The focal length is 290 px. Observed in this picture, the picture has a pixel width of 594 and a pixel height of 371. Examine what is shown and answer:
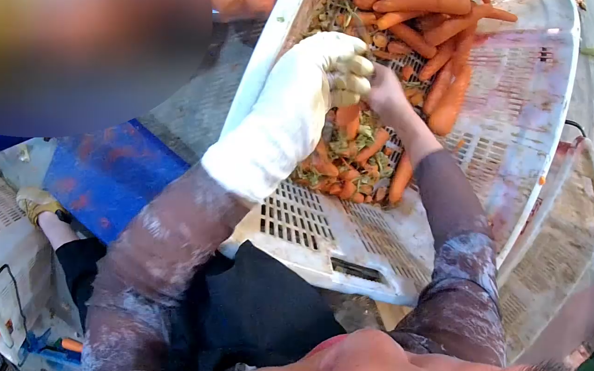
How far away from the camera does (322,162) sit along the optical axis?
1.847ft

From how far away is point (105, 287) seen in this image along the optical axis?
205 millimetres

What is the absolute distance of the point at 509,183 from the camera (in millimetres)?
406

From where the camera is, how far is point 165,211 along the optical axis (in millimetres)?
218

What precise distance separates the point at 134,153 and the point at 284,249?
39.0cm

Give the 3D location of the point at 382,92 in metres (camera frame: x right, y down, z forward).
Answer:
(0.131, -0.144, 0.410)

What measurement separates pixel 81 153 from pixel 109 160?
9.7 cm

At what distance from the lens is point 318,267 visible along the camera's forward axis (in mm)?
342

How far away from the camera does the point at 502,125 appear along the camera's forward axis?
0.449 meters

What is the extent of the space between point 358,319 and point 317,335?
0.546 meters

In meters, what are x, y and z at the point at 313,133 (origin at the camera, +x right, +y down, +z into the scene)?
(0.013, -0.042, 0.229)

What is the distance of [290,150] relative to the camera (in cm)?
22.3

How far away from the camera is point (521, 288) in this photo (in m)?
0.675

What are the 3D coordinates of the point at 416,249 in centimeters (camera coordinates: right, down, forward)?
(24.8, 13.2, 54.7)

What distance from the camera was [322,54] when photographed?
8.41 inches
